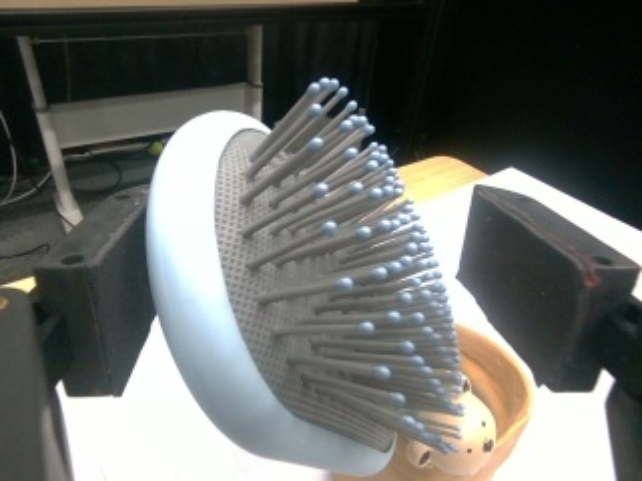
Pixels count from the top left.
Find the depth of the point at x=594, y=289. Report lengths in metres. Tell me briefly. Measured from the camera, the point at x=594, y=289 is 0.080 metres away.
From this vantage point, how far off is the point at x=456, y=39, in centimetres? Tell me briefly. From the viewpoint of this photo, the point at x=456, y=39 is 139.2 centimetres away.
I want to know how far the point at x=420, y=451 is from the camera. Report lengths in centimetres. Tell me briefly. From the viewpoint of this photo, the point at x=420, y=451 is 14.9 centimetres away.
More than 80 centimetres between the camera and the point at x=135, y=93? yes
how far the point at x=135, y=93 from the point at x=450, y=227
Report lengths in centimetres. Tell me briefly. The Euclidean distance from the point at x=135, y=93 to the point at x=450, y=227 measures 144.7 centimetres.
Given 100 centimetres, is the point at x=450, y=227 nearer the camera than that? yes
